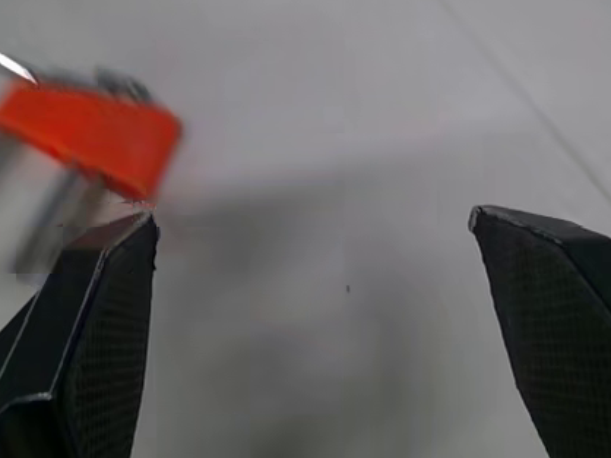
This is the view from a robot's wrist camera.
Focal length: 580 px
Which is the far one, the spot at (145, 341) or the spot at (51, 179)?
The spot at (51, 179)
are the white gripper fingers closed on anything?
The fingers are black, not white, and they're open with nothing between them.
What's the camera's distance to the spot near (86, 135)? Round it. Write numbers in words.
Fifteen centimetres
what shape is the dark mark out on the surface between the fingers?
It's a tiny speck, like a small dot.
Which of the spot at (357, 322) and the spot at (139, 65) is at the front, depth-wise?
The spot at (357, 322)
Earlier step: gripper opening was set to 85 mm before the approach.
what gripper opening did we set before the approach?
85 mm
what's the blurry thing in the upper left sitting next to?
It's next to the tip of the left gripper finger.
